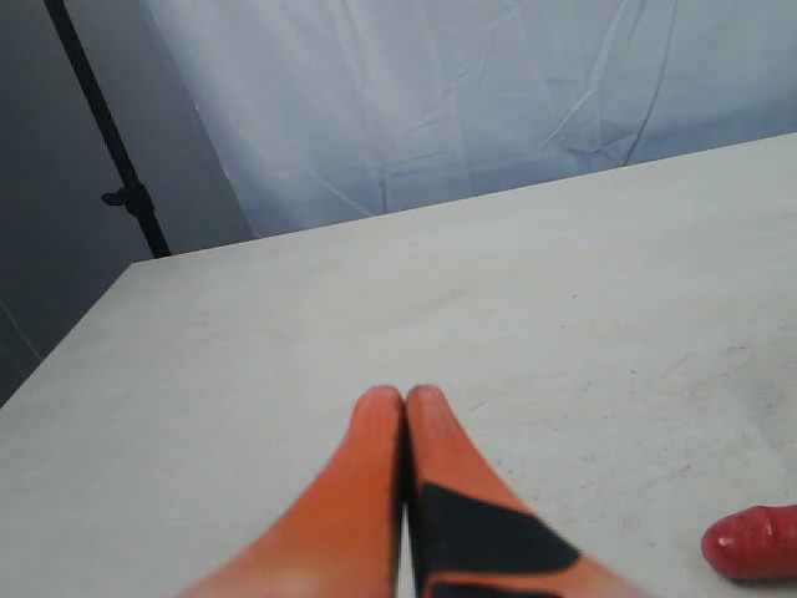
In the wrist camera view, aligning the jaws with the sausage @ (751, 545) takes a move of 14.4 centimetres right and 12.3 centimetres down.
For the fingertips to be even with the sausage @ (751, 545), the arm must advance 9.8 centimetres.
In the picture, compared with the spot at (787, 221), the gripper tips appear lower.
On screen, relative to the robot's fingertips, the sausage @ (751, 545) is lower.
